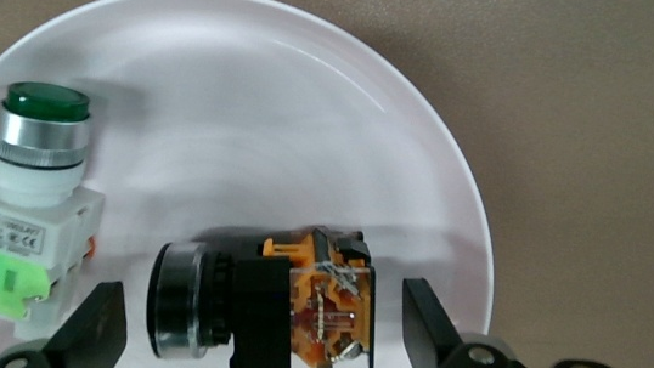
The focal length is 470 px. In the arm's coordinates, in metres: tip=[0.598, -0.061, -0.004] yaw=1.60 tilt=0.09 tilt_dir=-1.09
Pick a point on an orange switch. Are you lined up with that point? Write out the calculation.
Orange switch: at (260, 305)
Spot straight below the gripper: (263, 288)
Error right in the picture ~ 0.003 m
Error up in the picture ~ 0.008 m (measured in the arm's xy plane; from this camera angle, the point appears below the landing spot)
Picture right, in the arm's axes = (cos(yaw), sin(yaw)) = (cos(1.60), sin(1.60)) = (-0.029, 1.000)
Picture up, in the arm's axes = (-sin(yaw), cos(yaw)) = (-1.000, -0.029)
Move = error right * picture right + error up * picture up = 0.003 * (-0.029, 1.000) + 0.008 * (-1.000, -0.029) = (-0.008, 0.003) m
Goal = tip + move = (0.598, -0.061) + (-0.008, 0.003) = (0.590, -0.058) m
Length of the move = sqrt((-0.008)**2 + 0.003**2) = 0.009 m
Lined up (within 0.02 m)? 0.009 < 0.02, so yes
